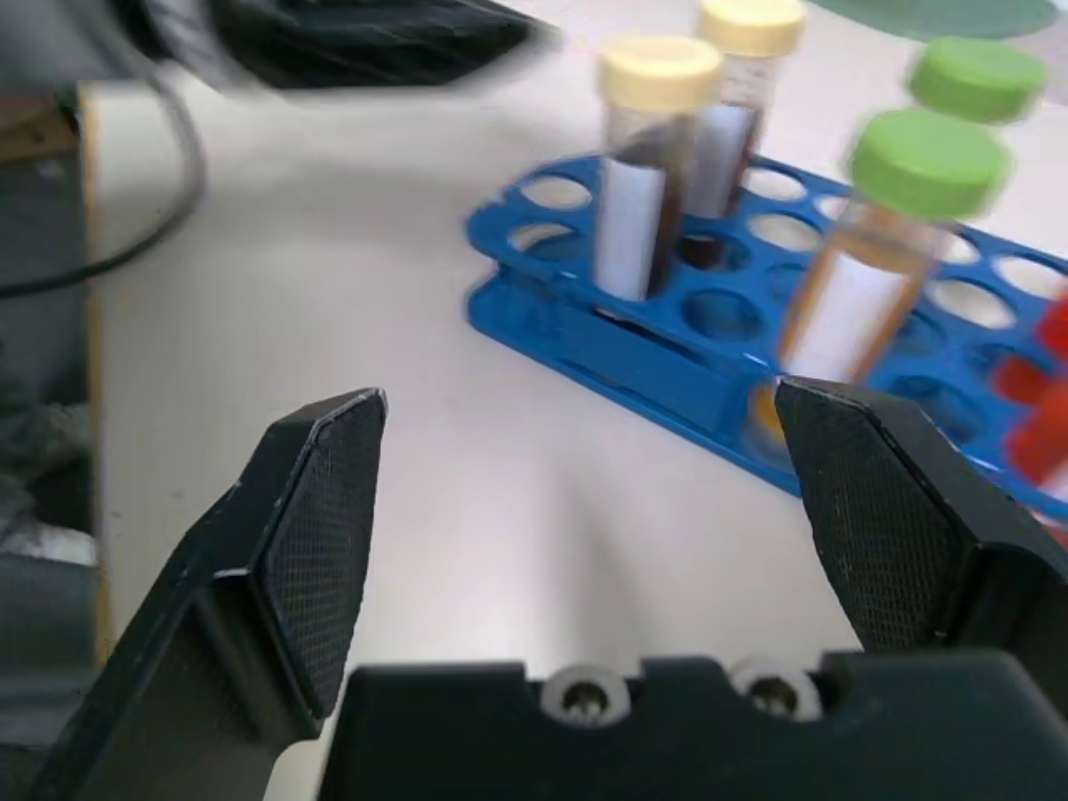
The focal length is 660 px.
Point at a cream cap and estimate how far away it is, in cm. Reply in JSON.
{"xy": [651, 74], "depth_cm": 17.4}
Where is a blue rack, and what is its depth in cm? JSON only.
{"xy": [685, 357], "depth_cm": 22.0}
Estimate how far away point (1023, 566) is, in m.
0.059
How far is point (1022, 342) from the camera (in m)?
0.222
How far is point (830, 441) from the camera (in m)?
0.087
